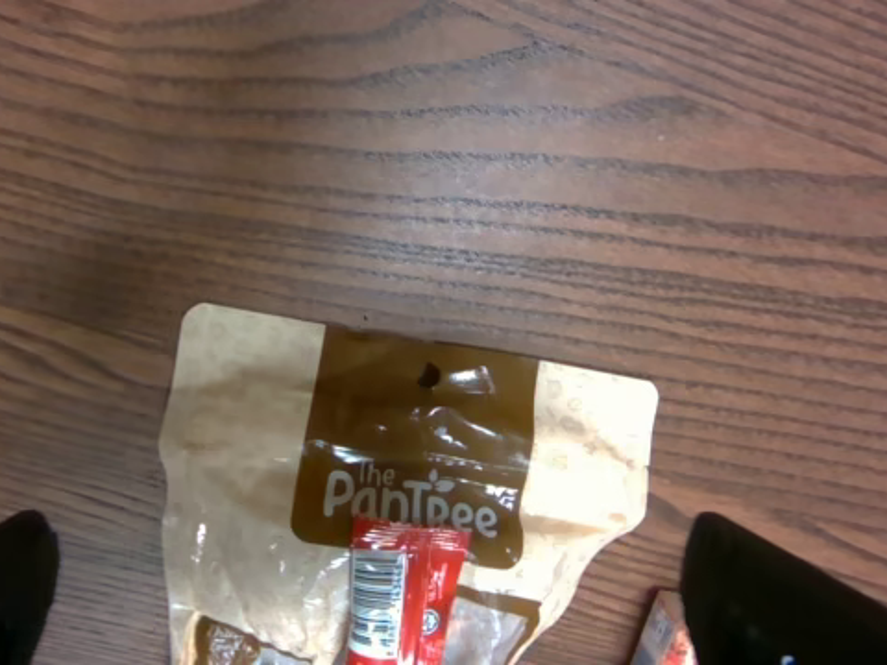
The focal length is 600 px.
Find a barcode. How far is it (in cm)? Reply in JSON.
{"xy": [379, 566], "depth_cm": 17.2}
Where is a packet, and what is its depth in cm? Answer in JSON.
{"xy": [333, 423], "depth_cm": 18.0}
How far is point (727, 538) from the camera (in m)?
0.084
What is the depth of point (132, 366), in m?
0.188
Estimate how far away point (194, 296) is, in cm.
18.5
